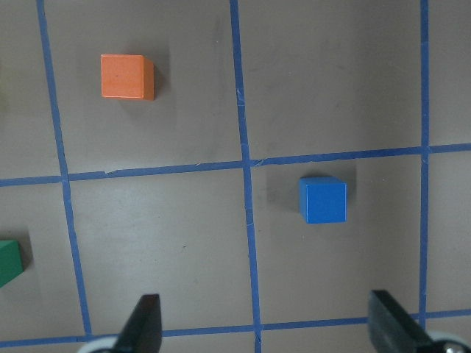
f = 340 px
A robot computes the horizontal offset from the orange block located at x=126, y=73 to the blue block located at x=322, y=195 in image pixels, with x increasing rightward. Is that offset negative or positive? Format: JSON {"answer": "positive"}
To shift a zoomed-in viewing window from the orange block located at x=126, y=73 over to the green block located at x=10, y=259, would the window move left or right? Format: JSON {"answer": "left"}
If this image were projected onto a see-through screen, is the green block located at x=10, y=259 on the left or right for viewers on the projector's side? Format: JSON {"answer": "left"}
